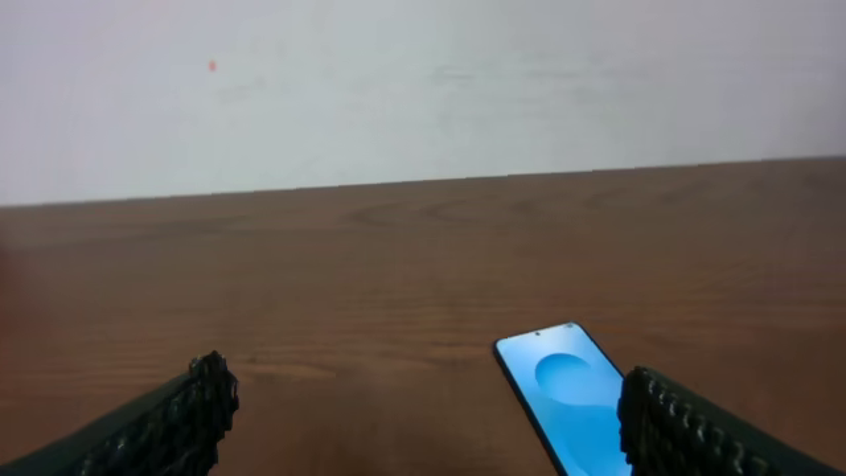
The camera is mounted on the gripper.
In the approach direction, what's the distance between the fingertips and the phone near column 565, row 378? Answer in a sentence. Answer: In the pointing direction, the distance still to close between the jaws and the phone near column 565, row 378 is 15.4 cm.
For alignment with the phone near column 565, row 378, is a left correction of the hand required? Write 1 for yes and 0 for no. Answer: 0
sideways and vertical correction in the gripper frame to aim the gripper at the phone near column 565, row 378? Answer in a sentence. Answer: In the tool frame, pointing the fingers straight at the phone near column 565, row 378 calls for a shift of 9.7 cm to the right and 14.6 cm down.
